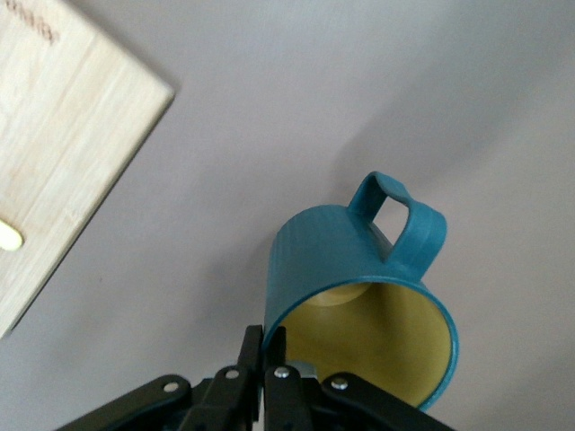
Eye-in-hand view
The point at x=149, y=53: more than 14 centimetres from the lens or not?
yes
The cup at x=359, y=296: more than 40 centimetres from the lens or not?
no
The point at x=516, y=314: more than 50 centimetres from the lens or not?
no
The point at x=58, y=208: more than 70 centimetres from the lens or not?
no
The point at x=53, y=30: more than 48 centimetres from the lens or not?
no
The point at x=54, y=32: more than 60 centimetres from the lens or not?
no
